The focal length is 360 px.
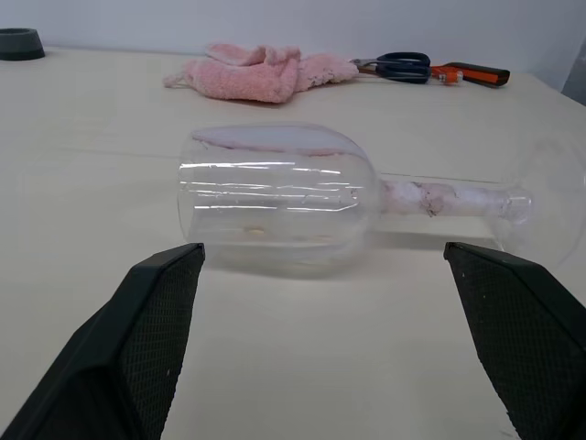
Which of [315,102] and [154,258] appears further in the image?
[315,102]

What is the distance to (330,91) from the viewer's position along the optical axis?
46.7cm

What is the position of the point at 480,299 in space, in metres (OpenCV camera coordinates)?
(0.046, 0.019, 0.085)

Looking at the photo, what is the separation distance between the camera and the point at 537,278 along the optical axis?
0.072 m

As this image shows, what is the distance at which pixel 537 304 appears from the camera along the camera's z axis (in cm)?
6.7

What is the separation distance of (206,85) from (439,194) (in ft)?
0.995

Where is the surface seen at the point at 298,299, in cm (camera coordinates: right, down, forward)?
(0.5, 3.7, 17.2)

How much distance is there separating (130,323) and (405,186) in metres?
0.163

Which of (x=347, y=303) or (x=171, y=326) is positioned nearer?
(x=171, y=326)

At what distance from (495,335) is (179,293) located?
7.1cm

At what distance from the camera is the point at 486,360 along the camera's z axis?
0.270ft

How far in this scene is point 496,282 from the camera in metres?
0.079

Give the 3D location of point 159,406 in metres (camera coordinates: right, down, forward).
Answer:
(-0.025, 0.037, 0.071)

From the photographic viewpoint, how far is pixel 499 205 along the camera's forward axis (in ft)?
0.642

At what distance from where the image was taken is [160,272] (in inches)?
2.90

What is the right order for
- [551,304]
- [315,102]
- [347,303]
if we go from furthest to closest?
[315,102] > [347,303] > [551,304]

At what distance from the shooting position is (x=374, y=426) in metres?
0.118

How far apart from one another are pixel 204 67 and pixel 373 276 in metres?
0.333

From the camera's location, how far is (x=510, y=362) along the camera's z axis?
2.89 inches

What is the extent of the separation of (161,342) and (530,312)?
0.072m

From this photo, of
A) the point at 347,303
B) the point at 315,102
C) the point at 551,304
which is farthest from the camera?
the point at 315,102

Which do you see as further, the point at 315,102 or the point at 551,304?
the point at 315,102
